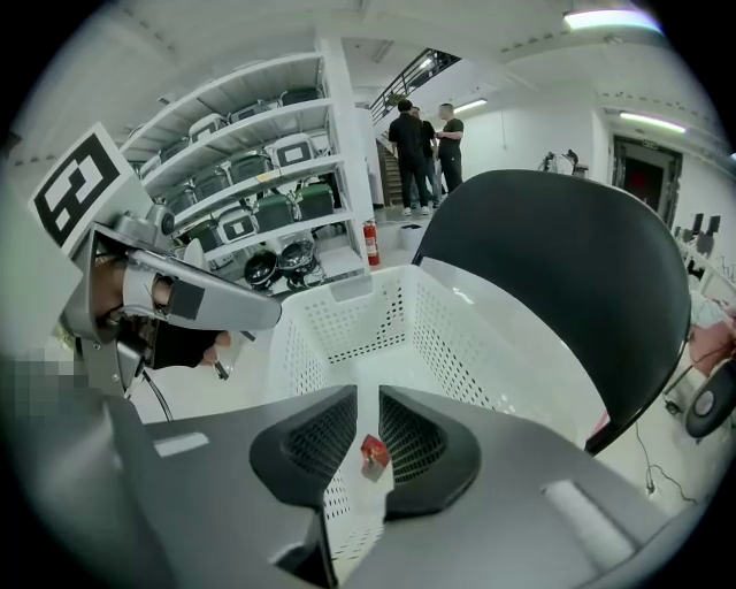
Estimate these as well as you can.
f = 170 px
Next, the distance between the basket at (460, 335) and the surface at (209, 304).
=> It comes to 27.3 centimeters.
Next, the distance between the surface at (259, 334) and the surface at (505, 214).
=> It comes to 147.7 centimeters.
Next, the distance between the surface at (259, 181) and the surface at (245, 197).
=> It comes to 58.8 centimeters.
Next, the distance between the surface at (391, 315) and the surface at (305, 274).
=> It comes to 120.2 centimeters.
